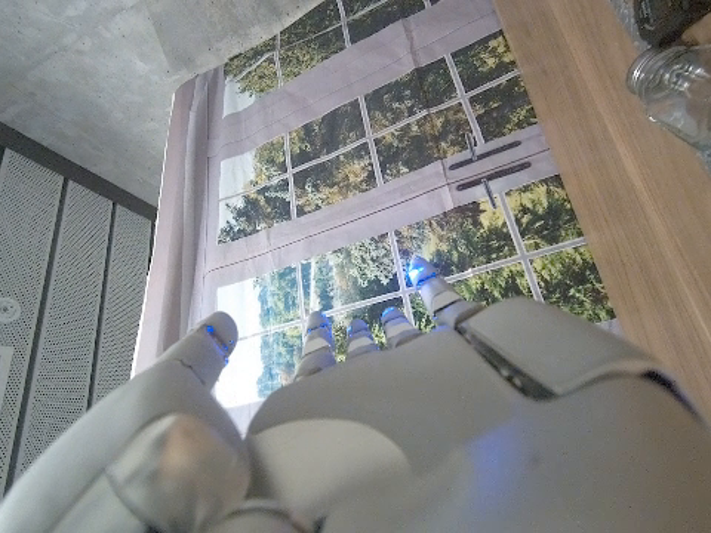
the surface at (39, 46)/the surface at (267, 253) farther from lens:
The surface at (39, 46).
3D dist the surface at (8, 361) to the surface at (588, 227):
1538 mm.
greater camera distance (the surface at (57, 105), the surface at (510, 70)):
The surface at (57, 105).
